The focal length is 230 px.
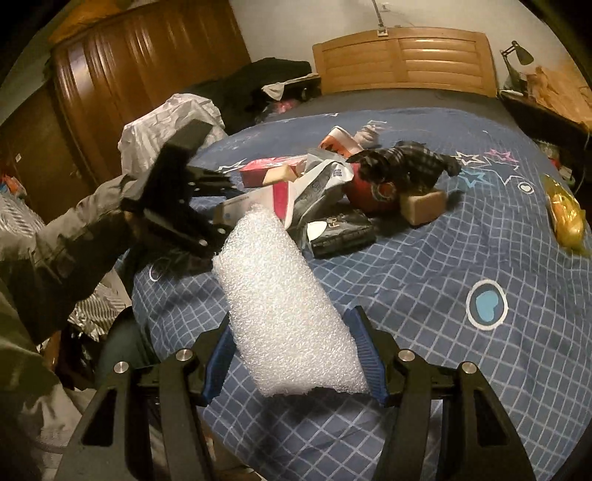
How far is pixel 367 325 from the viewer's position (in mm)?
96

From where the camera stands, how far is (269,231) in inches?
5.58

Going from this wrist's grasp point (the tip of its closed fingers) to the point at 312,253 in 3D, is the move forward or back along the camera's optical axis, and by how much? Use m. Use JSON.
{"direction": "forward", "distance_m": 0.103}

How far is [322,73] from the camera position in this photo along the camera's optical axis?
1549 millimetres

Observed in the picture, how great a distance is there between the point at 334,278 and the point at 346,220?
6.2 cm

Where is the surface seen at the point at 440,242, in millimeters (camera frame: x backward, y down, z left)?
(-196, -9, -145)

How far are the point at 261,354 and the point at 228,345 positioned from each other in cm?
2.0

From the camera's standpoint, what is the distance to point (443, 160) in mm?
195

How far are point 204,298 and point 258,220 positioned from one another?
0.12 meters

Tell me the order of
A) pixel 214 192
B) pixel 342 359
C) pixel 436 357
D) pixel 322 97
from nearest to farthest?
pixel 342 359
pixel 436 357
pixel 214 192
pixel 322 97

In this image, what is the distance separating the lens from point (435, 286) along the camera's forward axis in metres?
0.15

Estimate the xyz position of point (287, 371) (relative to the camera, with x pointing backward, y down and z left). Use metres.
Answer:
(-0.096, 0.056, 0.004)

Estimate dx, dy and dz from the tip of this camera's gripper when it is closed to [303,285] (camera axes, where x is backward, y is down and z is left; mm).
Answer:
(10, -19, -3)

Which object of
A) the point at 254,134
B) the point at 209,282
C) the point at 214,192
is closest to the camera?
the point at 209,282

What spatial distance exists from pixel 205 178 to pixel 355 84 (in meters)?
1.85

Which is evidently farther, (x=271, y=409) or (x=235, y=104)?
(x=235, y=104)

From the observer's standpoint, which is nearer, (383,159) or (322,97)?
(383,159)

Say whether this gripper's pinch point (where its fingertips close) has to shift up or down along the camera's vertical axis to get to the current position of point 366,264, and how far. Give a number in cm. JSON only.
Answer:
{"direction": "up", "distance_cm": 2.4}

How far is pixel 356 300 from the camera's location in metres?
0.18

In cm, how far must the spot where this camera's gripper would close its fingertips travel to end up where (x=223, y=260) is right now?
5.5

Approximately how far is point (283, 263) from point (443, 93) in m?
1.64

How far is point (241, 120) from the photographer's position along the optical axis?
5.068 feet

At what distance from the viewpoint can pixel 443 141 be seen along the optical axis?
1.310 feet

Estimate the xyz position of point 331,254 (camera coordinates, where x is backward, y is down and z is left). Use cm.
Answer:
(-22.9, 0.3, -3.6)

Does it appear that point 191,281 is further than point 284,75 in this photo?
No

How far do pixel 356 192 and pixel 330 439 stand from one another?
0.22 meters

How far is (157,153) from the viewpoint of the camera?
1122mm
